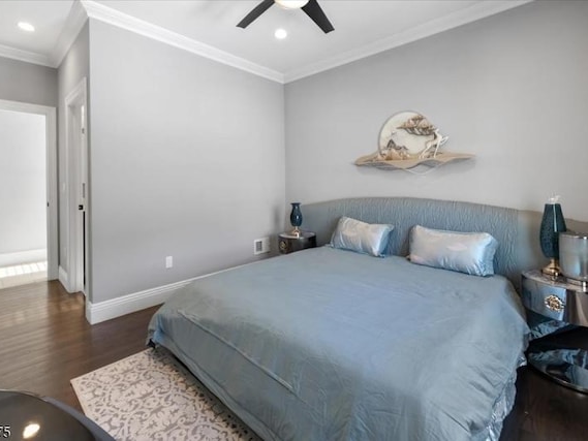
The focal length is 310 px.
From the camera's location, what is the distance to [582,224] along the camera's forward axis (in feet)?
7.56

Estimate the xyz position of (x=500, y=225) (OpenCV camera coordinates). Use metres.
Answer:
(1.70, 0.04, 2.57)

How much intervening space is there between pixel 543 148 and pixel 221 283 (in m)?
2.69

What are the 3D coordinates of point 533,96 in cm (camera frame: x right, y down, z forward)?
(192, -99, 251)

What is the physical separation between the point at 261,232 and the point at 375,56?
2536mm

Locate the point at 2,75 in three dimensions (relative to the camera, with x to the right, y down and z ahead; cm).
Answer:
(-323, -160, 329)

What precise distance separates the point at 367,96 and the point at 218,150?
183 centimetres

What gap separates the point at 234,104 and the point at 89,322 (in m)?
2.81

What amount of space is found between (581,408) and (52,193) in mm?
5278

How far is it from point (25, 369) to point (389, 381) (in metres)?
2.37

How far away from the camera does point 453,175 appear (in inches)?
116

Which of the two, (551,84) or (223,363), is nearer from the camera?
(223,363)

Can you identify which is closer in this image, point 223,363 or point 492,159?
point 223,363

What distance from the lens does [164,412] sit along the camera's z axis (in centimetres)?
168

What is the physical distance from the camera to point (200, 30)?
119 inches

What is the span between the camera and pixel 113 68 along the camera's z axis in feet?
8.90

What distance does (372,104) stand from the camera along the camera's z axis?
11.3 feet

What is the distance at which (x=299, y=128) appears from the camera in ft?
13.9

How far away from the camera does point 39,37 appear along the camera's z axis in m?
3.06

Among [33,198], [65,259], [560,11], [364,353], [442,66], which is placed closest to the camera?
[364,353]

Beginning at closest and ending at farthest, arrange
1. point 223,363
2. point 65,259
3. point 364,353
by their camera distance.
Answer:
point 364,353 < point 223,363 < point 65,259

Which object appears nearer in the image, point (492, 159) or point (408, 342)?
point (408, 342)

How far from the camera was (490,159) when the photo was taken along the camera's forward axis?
2731mm
